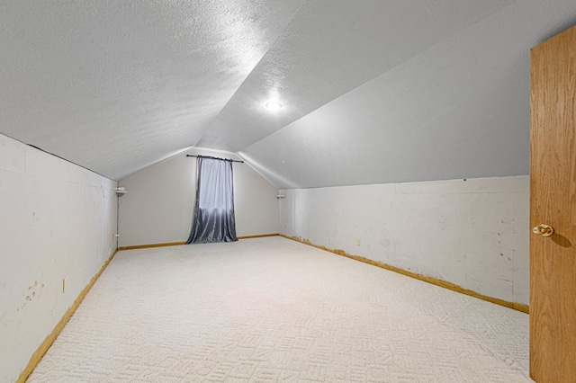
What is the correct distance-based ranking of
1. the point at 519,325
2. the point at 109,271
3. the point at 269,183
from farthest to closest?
1. the point at 269,183
2. the point at 109,271
3. the point at 519,325

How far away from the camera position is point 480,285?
2.35 metres

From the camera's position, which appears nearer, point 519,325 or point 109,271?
point 519,325

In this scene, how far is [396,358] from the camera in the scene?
1459 millimetres

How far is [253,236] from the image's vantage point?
5.83 metres

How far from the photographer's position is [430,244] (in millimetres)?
2797

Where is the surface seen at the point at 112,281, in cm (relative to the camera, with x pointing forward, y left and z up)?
(273, 195, -101)

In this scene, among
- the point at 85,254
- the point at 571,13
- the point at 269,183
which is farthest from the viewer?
the point at 269,183

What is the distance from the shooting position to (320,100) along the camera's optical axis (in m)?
2.32

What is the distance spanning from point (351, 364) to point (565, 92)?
175 centimetres

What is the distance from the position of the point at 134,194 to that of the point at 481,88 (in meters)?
5.16

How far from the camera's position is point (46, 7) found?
0.52 meters

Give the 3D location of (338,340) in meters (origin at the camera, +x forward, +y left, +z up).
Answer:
(1.64, -0.34, -1.00)

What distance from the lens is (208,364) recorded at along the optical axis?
1405 millimetres

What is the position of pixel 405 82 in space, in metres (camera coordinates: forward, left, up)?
(1.80, -0.86, 0.80)

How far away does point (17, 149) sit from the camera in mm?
1188

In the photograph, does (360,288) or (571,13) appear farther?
(360,288)

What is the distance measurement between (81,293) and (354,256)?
332 cm

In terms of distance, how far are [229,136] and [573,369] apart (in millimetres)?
3954

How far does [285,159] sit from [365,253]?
1993 mm

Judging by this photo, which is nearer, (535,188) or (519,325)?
(535,188)

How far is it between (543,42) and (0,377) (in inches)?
117

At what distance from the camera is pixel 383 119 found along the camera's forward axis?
89.5 inches
